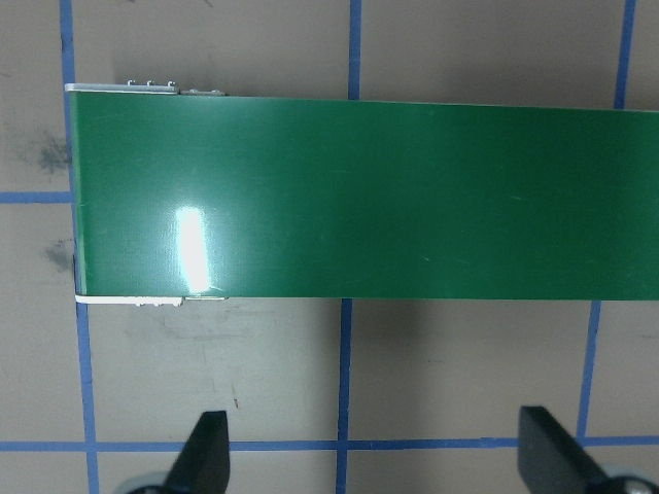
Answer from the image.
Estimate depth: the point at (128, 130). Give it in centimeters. 34.8 cm
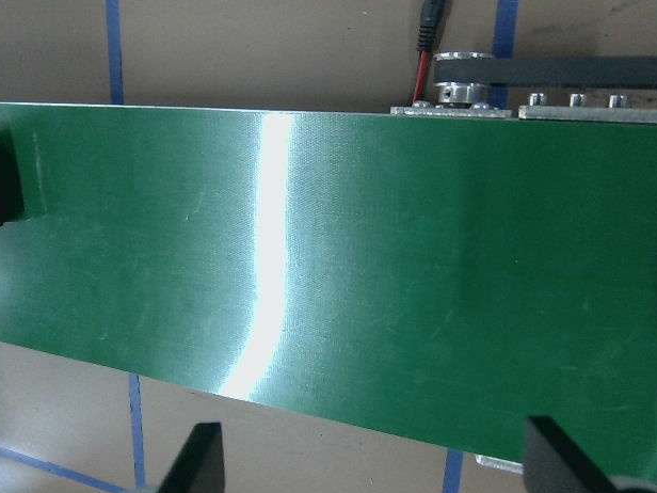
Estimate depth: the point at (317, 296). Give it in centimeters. 24.1 cm
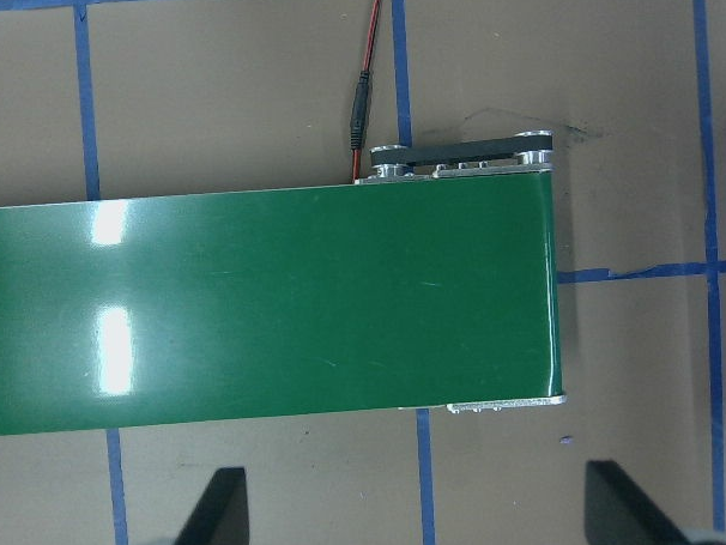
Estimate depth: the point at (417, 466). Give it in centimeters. 44.3 cm
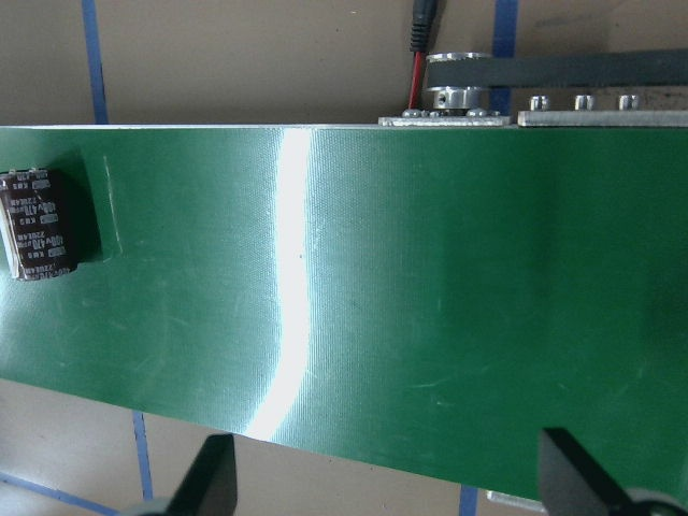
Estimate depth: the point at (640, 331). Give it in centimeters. 18.1 cm
